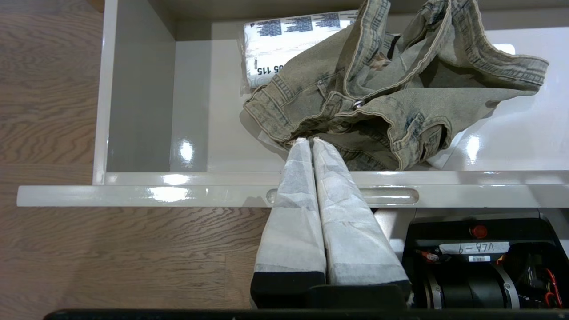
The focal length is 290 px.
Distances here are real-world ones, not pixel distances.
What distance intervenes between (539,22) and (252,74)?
0.48m

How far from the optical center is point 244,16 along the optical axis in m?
0.51

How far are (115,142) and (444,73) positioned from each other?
44.0cm

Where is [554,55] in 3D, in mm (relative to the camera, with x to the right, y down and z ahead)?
(433, -176, 465)

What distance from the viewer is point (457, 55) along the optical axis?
1.256 ft

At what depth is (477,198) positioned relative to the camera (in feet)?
0.76

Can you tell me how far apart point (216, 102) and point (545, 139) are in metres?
0.53

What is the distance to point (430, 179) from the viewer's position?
0.24 metres

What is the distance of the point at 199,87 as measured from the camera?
49.7 centimetres

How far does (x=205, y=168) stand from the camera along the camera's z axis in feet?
1.56

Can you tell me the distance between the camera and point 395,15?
492 mm

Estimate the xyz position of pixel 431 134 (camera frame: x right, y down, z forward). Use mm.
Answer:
(181, -37, 359)

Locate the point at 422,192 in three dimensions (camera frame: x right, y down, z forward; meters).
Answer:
(0.112, 0.023, 0.236)

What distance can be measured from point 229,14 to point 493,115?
0.47m

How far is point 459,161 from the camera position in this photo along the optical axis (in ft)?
1.50

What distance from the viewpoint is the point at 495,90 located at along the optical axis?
1.215 ft

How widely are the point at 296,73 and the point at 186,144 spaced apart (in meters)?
0.21

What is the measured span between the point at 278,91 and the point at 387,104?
17.6cm

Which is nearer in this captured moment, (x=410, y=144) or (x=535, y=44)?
(x=410, y=144)

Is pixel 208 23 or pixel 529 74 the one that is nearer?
pixel 529 74
